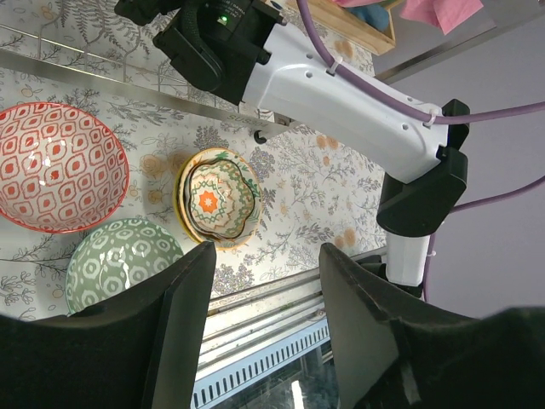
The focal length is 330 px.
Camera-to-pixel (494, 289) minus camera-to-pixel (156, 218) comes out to thirty-seven centimetres.
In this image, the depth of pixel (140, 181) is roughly thirty-nine centimetres.
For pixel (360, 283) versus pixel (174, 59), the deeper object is pixel (174, 59).
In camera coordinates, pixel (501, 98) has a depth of seventy-two centimetres.
